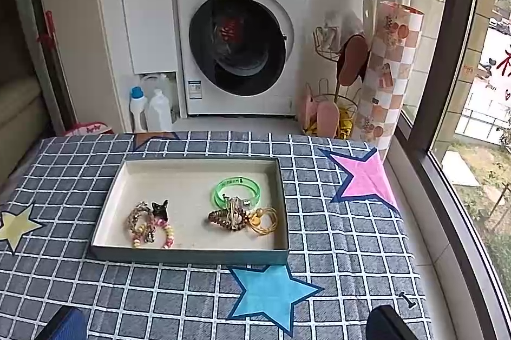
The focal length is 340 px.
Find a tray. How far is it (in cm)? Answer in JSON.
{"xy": [181, 180], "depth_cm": 60.0}
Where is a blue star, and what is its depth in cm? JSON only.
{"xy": [271, 290], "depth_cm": 44.8}
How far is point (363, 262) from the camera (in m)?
0.470
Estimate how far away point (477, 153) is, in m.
0.963
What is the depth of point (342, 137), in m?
1.494
